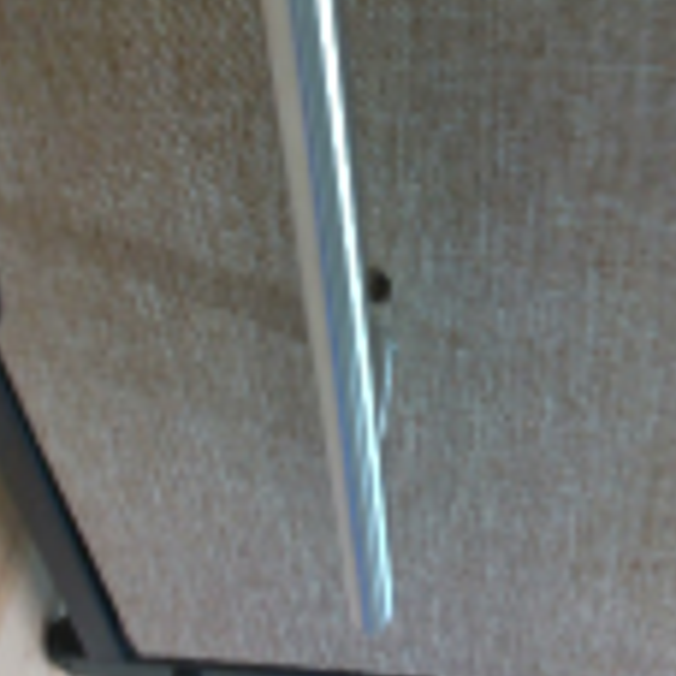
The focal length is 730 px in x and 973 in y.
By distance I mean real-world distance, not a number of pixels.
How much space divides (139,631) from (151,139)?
0.152 m

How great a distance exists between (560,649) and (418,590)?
0.160 feet

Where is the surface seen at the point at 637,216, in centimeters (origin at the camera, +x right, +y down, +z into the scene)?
(6.0, -1.8, 14.7)

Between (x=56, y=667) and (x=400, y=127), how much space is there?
220 millimetres

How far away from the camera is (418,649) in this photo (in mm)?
242

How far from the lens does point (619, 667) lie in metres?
0.232

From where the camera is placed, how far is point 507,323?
0.165 m

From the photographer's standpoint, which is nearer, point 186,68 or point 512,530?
point 186,68

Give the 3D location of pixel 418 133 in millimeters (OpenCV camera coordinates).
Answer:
(16, -30, 143)

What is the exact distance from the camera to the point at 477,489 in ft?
0.644

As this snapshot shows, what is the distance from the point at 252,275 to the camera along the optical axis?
6.55 inches

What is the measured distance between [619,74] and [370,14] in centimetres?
4.6

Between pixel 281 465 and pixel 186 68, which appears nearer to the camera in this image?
pixel 186 68

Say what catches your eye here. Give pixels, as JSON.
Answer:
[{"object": "bottom drawer handle", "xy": [335, 287]}]

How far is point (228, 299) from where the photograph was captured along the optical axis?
0.171m

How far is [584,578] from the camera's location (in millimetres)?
211

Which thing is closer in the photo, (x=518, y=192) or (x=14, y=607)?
(x=518, y=192)

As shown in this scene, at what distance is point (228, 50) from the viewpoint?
0.452 feet
